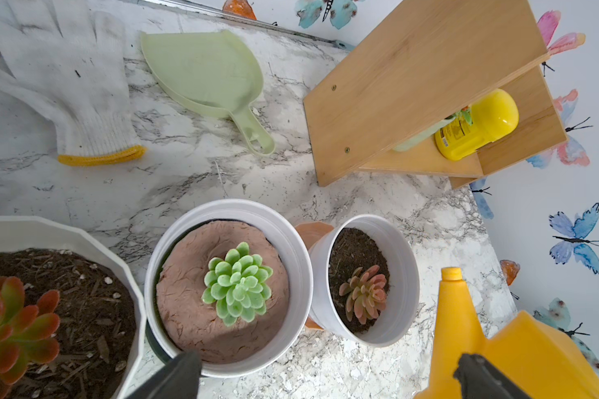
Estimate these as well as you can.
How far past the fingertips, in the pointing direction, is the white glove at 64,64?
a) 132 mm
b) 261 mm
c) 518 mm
b) 261 mm
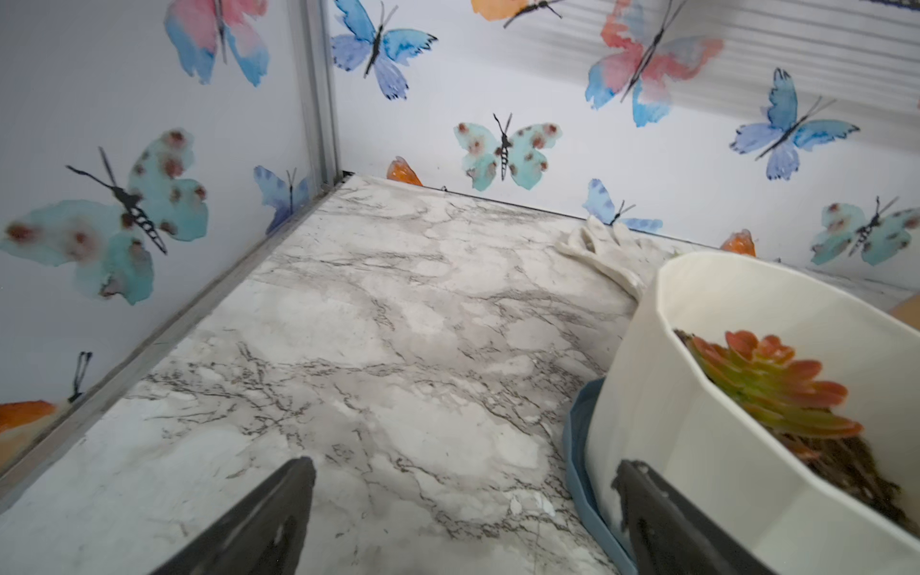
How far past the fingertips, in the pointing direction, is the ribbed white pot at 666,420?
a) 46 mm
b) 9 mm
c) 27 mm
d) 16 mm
c) 27 mm
